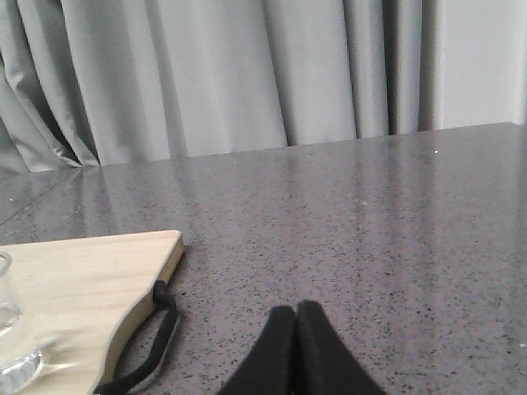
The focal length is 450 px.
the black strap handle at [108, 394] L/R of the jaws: Left
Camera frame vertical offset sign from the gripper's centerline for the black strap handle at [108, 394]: Down
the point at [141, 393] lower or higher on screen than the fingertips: Lower
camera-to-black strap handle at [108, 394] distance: 9 inches
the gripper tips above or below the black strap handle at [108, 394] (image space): Above
